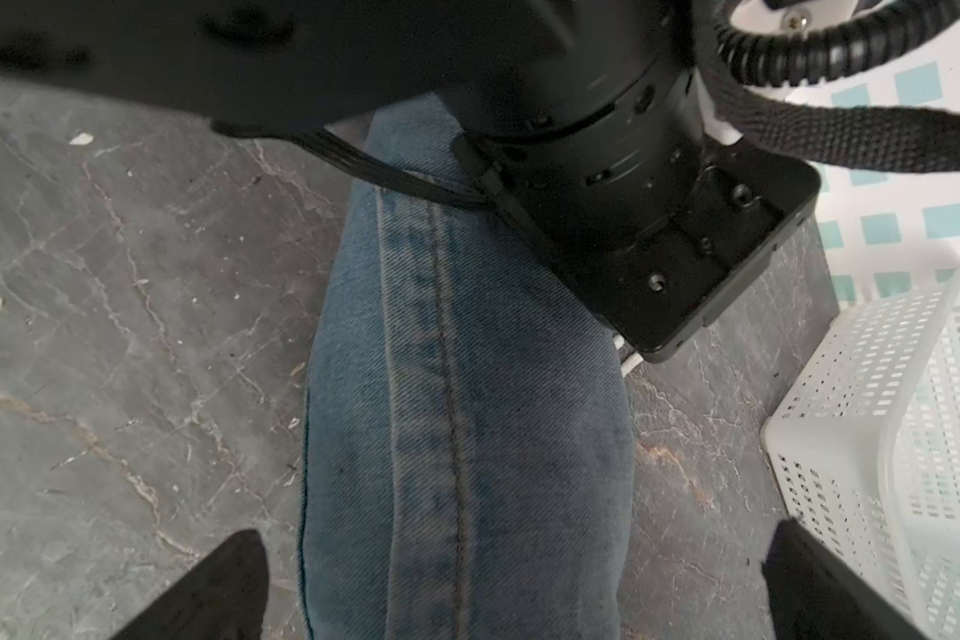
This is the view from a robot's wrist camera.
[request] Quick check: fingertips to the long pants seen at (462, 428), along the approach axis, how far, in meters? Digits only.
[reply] 0.052
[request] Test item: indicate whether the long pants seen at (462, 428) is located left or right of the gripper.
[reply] left
